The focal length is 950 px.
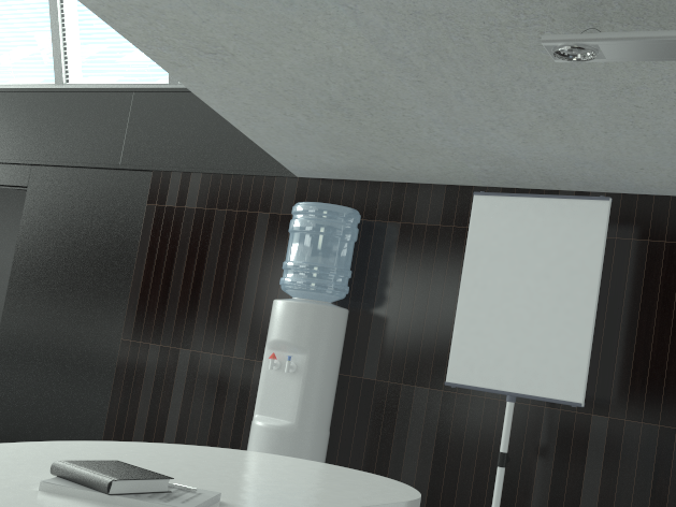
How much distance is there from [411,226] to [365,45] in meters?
1.68

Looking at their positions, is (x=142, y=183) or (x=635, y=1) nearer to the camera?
(x=635, y=1)

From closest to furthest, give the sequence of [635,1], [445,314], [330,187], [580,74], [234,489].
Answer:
[234,489] < [635,1] < [580,74] < [445,314] < [330,187]

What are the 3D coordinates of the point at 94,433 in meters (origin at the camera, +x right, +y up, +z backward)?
(-1.55, -1.15, -6.01)

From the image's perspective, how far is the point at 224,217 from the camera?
19.0ft

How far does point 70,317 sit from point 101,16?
277 cm

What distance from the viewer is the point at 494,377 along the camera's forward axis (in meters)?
4.55

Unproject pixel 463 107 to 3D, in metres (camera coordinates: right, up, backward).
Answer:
(0.54, 0.63, -4.16)

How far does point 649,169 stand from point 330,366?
6.06 feet

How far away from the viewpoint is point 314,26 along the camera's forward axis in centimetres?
368

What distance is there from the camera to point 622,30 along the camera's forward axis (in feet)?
10.7

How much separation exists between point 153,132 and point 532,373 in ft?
9.90

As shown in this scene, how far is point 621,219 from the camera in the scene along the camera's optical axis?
15.7 ft

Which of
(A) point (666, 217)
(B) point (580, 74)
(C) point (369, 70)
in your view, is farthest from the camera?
(A) point (666, 217)

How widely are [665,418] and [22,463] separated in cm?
340

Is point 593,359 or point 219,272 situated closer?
point 593,359

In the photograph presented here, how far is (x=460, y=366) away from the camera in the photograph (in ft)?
15.2

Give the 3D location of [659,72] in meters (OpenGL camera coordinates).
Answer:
(1.16, 0.66, -3.51)

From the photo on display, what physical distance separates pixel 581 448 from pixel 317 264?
1.59 meters

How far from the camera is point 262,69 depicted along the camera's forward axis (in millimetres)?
4175

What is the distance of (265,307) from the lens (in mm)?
5580

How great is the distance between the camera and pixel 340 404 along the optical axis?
208 inches

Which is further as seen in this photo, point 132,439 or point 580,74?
point 132,439
